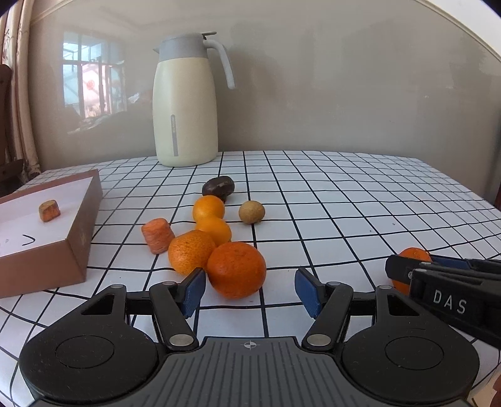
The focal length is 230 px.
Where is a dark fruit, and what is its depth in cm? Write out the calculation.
Pixel: (218, 188)
Edges: (206, 182), (233, 192)
Apparent span = √((233 - 206)² + (192 - 182)²) = 29 px
Real span ≈ 3.6 cm
Depth = focal length × real span / apparent span = 230 × 3.6 / 29 = 28.6 cm
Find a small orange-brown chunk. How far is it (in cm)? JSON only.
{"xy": [49, 210], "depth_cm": 24.1}
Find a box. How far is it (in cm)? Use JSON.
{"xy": [78, 232], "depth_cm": 17.5}
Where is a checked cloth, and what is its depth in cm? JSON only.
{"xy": [344, 200], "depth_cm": 30.4}
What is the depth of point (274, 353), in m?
0.06
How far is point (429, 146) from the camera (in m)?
0.55
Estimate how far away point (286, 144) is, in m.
0.55
